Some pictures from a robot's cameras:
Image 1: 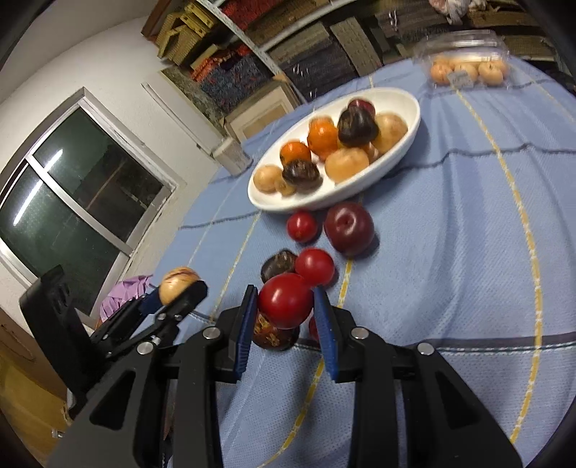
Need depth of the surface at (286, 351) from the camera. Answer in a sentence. I'd say 16.1 cm.
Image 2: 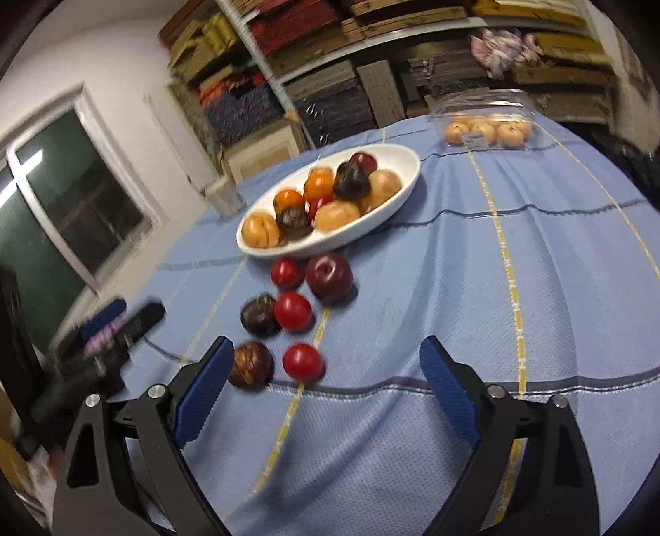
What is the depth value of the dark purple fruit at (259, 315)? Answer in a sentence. It's 21.1 cm away.
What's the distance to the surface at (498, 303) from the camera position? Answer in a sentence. I'd say 14.5 cm.
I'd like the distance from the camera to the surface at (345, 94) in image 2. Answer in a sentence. That's 109.6 cm.
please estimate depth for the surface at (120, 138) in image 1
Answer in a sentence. The camera is 108.1 cm from the surface at (120, 138) in image 1.
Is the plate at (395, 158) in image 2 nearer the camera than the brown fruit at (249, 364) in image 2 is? no
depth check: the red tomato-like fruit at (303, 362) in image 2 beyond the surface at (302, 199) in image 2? no
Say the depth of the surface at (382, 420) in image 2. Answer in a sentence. I'd estimate 12.8 cm.
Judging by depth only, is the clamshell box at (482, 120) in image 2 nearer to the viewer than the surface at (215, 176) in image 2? yes
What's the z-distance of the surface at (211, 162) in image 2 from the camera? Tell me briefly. Depth: 150.7 cm.
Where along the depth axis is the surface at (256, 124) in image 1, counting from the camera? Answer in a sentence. I'd say 137.4 cm.
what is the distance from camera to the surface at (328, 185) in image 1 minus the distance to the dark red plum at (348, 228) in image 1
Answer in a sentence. That's about 9.0 cm.
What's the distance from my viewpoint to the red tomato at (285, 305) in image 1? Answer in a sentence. I'd say 11.2 cm.
